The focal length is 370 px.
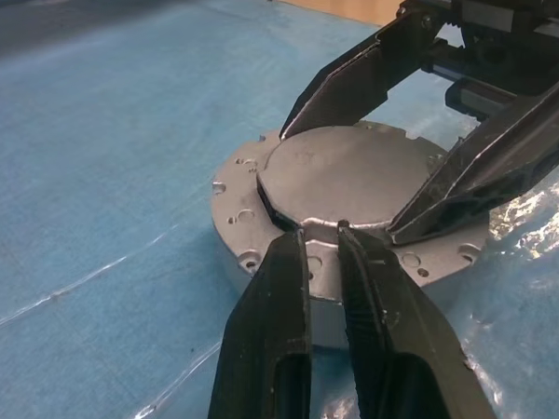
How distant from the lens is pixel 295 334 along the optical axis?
0.201ft

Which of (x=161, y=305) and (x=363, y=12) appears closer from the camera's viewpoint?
(x=161, y=305)

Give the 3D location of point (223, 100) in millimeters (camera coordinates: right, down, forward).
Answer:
(-38, -75, 251)

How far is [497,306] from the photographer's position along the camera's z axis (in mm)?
132

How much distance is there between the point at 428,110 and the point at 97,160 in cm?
20.5

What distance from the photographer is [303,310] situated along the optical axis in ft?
0.216

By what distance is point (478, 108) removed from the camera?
0.133 m

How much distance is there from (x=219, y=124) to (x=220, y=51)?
0.400 ft

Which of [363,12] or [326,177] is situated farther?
[363,12]

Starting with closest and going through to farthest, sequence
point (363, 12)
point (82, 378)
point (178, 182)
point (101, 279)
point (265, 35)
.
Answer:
point (82, 378) → point (101, 279) → point (178, 182) → point (265, 35) → point (363, 12)

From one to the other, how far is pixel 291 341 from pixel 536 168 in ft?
0.267

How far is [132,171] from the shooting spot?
195 mm

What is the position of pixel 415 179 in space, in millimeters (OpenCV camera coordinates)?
(45, -10, 120)

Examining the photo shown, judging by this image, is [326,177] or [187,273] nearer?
[326,177]

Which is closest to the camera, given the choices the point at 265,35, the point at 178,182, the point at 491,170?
the point at 491,170

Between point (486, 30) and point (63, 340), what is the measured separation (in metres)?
0.180

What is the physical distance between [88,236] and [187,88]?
145 millimetres

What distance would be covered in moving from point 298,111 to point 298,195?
43 mm

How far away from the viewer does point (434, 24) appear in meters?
0.141

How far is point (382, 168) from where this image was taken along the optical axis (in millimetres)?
126

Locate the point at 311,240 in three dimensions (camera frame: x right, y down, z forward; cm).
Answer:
(1.0, 0.9, 11.0)

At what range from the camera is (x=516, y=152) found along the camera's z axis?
0.096 m

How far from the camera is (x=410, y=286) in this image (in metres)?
0.073
